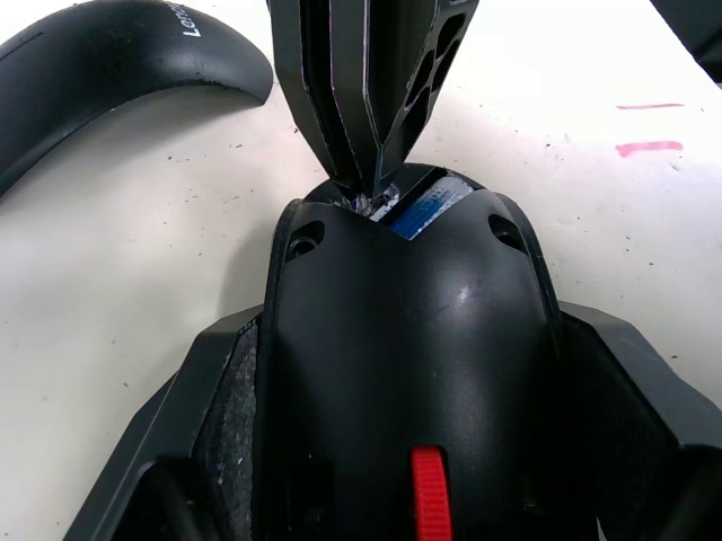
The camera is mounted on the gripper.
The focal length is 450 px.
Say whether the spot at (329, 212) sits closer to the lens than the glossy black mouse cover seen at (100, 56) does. Yes.
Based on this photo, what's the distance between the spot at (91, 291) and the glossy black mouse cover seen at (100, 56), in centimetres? 6.9
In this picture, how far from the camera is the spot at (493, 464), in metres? 0.069
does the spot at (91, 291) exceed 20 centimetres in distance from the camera No.
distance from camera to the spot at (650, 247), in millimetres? 118
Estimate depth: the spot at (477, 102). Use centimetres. 15.3
